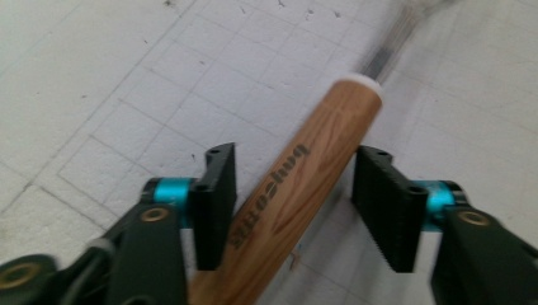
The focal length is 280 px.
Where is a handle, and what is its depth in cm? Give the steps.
Position in the image: (298, 196)
Opposite edges: (260, 182), (313, 217)
Span in the image = sqrt((313 - 260)**2 + (217 - 182)**2) = 64 px
Actual span ~ 2.0 cm
Depth = focal length * actual span / span in the image = 280 * 2.0 / 64 = 8.8 cm
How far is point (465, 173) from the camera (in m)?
0.116
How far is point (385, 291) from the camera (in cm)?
9.9
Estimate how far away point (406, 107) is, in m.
0.127
